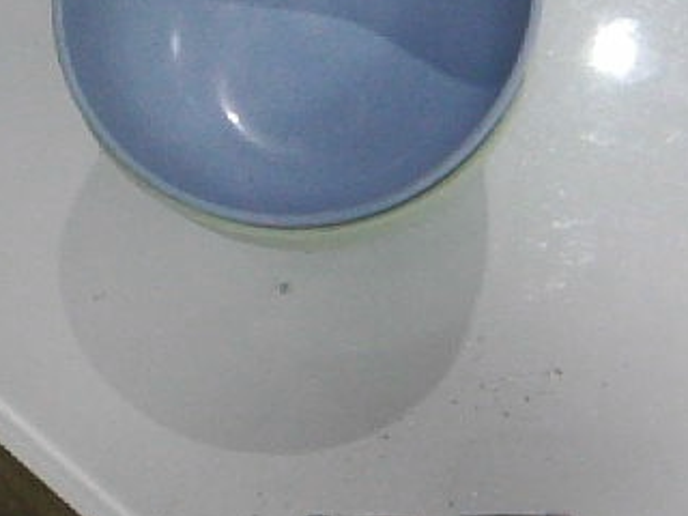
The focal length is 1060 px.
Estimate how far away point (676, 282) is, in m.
0.34
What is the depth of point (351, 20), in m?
0.35
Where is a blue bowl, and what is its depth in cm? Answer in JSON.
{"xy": [293, 3], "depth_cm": 35.3}
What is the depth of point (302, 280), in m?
0.34
